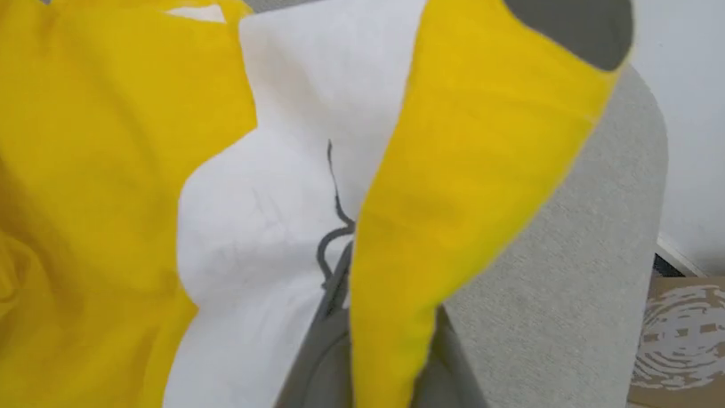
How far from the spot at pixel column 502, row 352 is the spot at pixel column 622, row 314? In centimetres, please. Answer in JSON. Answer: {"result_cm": 10.5}
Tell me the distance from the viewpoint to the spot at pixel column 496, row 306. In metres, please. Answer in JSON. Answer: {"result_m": 0.242}
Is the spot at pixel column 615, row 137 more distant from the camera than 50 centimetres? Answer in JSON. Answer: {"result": false}
